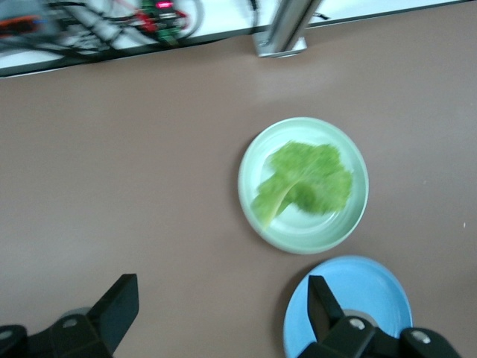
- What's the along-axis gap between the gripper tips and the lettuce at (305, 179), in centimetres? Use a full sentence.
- The remaining forward travel before the fingers are even with the lettuce at (305, 179) is 26.9 centimeters.
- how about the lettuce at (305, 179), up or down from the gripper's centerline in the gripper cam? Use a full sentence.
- Per the wrist feed, pointing the jaws at the lettuce at (305, 179) needs a move up.
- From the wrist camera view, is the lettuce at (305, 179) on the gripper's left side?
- nope
